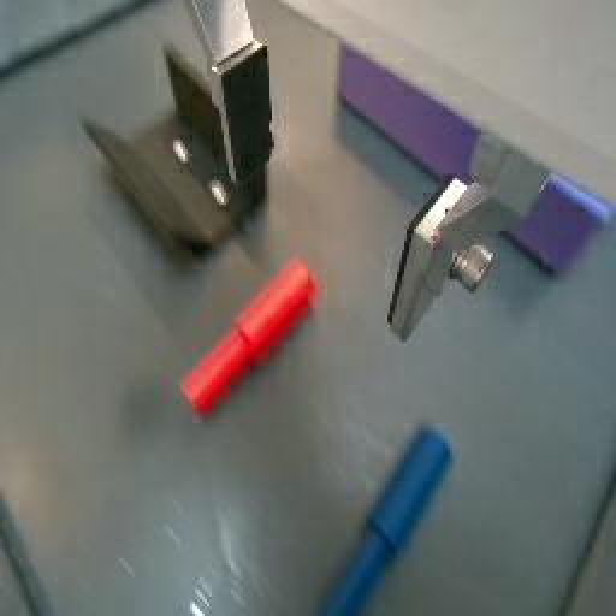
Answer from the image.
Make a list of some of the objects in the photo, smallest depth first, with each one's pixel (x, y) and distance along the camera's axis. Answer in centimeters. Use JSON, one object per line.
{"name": "red cylindrical peg", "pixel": [253, 335], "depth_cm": 23.7}
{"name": "purple rectangular block", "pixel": [564, 217], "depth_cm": 26.2}
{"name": "black metal bracket", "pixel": [174, 169], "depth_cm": 31.0}

